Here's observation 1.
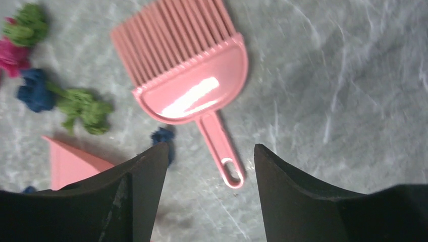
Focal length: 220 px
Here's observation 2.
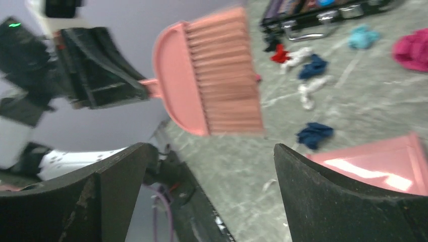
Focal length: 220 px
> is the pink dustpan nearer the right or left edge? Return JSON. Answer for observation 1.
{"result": "left"}
